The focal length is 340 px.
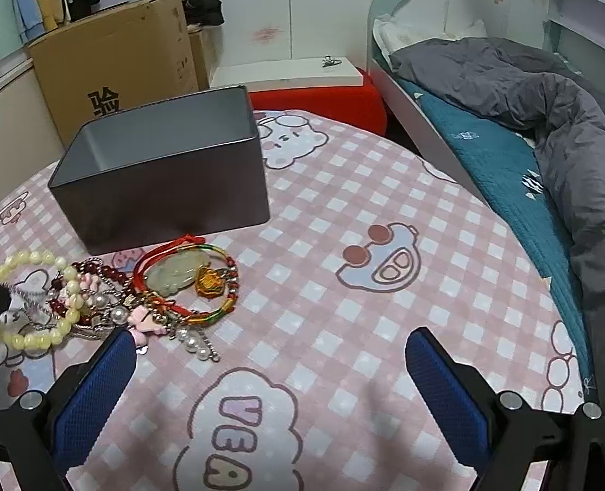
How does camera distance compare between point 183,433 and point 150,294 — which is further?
point 150,294

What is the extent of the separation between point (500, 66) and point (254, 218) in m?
1.286

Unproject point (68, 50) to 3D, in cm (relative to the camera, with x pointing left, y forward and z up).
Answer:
(63.1, 63.7, 54.2)

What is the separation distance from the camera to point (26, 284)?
0.193m

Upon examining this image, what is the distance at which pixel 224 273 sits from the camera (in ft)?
0.646

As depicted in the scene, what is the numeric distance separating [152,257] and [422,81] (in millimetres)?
1178

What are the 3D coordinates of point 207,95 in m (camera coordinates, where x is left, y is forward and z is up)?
(0.073, 0.240, 0.119)

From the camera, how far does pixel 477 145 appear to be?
818 millimetres

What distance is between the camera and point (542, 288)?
0.189m

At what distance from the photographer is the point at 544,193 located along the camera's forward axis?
0.686 meters

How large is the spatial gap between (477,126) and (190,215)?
98.1 centimetres

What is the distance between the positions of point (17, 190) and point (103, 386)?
1.147 ft

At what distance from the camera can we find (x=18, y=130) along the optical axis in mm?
645

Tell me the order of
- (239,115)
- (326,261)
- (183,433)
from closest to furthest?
(183,433) < (326,261) < (239,115)

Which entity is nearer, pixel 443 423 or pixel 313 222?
pixel 443 423

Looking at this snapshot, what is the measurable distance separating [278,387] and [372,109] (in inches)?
52.71

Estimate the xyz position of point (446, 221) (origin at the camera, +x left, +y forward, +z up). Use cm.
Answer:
(-10.6, 23.2, 1.7)

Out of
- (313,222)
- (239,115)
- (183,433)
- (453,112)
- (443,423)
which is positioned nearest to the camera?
(443,423)

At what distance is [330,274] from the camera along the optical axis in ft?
0.662

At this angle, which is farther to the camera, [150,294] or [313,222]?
[313,222]

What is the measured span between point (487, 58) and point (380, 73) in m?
0.485

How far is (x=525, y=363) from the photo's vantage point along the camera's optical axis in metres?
0.155

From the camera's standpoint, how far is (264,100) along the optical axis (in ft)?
3.966
